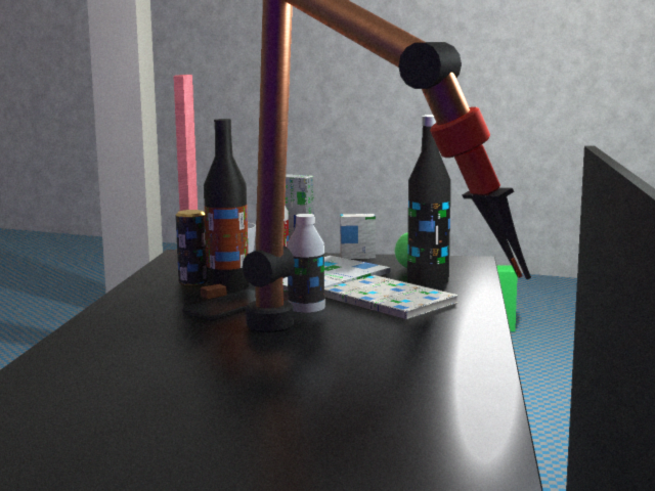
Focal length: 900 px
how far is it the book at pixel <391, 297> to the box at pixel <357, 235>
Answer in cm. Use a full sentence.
The segment joining the book at pixel <391, 297> and the box at pixel <357, 235> has a length of 34 cm.
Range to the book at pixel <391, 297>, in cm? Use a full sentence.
Looking through the camera, the book at pixel <391, 297> is about 150 cm away.
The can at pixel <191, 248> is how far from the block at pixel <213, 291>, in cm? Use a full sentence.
Going straight from the block at pixel <213, 291> to the can at pixel <191, 248> covers 11 cm.
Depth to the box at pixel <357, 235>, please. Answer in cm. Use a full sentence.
Looking through the camera, the box at pixel <357, 235> is about 182 cm away.
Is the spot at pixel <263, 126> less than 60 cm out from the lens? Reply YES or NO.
NO
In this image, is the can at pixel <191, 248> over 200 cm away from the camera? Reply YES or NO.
NO
